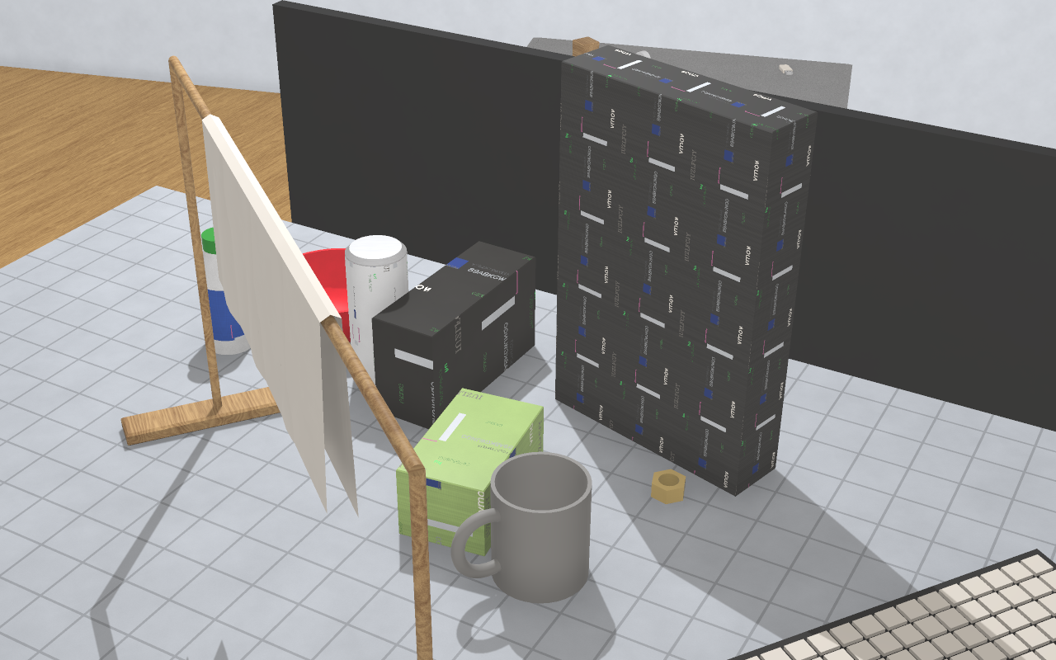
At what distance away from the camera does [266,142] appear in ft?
11.641

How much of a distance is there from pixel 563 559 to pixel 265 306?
0.980 feet

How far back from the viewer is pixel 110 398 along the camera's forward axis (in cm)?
123.6

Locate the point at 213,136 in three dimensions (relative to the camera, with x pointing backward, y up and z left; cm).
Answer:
(-91.2, 12.6, 20.5)

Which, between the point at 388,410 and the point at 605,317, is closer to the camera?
the point at 388,410

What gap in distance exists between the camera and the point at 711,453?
1119 millimetres

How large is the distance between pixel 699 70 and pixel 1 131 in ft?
6.413

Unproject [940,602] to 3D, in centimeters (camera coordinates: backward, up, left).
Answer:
(-98.8, -19.2, -29.1)

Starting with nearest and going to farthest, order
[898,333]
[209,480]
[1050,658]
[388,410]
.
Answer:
[388,410] < [1050,658] < [209,480] < [898,333]

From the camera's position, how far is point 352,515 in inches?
43.14

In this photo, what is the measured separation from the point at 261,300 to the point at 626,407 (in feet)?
1.372

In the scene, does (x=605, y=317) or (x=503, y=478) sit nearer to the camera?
(x=503, y=478)

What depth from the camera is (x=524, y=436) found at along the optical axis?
3.564ft

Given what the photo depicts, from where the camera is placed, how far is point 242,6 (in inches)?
147.18

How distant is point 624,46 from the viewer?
269.4cm

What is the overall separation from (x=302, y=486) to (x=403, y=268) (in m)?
0.205

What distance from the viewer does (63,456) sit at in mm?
1160

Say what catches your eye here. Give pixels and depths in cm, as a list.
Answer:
- mug [534,538]: 97.9 cm
- box [679,259]: 106.6 cm
